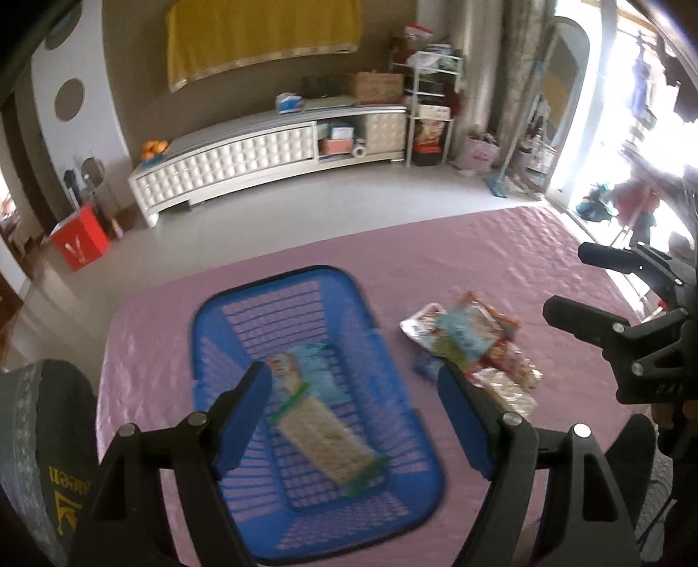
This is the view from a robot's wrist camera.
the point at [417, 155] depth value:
62.9 in
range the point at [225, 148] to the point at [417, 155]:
47.6 in
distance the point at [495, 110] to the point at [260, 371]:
86.5 in
